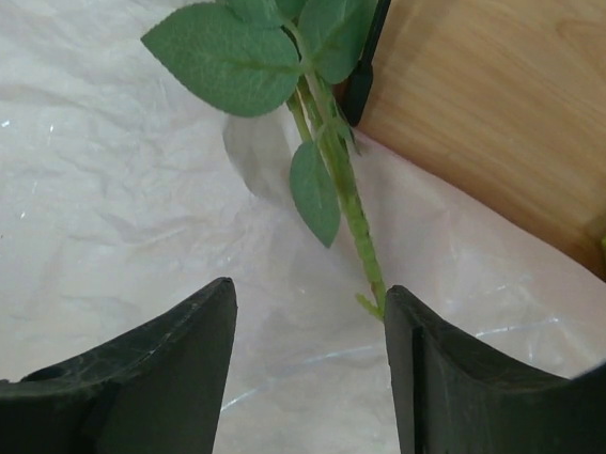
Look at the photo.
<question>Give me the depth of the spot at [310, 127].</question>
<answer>approx. 15.6 centimetres</answer>
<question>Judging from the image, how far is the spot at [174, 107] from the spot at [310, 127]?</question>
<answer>approx. 5.5 centimetres</answer>
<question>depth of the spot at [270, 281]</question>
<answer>approx. 18.8 centimetres</answer>
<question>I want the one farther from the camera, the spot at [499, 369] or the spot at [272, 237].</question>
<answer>the spot at [272, 237]</answer>
